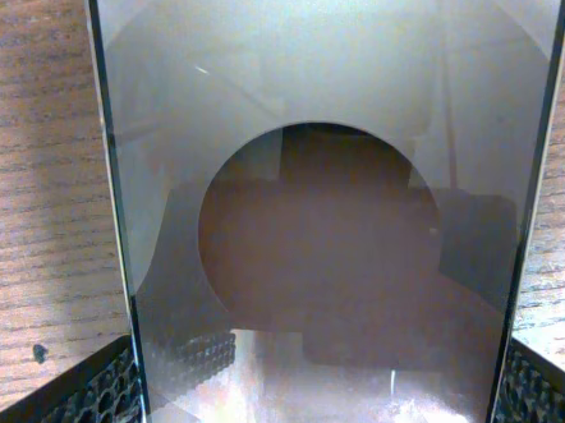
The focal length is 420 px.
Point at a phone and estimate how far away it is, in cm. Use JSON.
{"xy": [326, 111], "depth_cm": 7.6}
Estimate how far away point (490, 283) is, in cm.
8.8
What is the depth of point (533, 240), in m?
0.087
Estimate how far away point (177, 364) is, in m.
0.093
